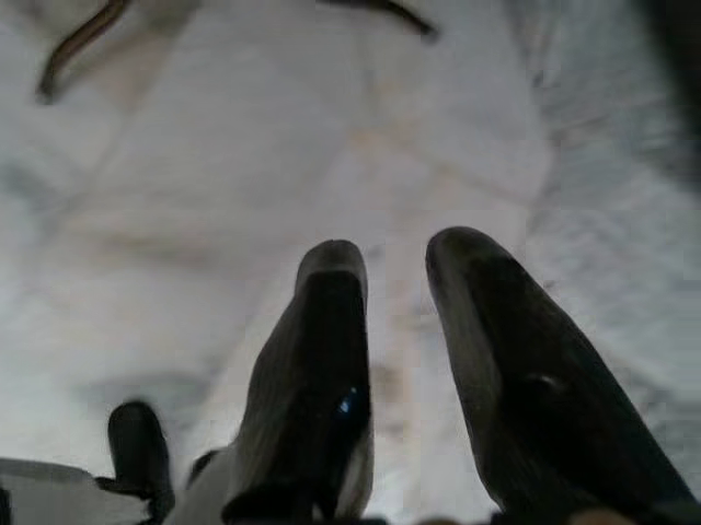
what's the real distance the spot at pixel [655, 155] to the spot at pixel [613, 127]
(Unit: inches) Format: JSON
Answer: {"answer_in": 3.4}
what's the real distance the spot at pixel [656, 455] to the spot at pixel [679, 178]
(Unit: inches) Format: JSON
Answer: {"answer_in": 34.8}
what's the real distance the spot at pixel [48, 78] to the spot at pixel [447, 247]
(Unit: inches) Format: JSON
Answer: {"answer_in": 31.5}
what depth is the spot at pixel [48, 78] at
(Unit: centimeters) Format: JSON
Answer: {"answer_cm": 66.5}
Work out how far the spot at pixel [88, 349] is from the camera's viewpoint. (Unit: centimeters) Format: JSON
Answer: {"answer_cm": 63.4}
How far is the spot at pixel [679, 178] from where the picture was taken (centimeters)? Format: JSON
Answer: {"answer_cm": 75.7}
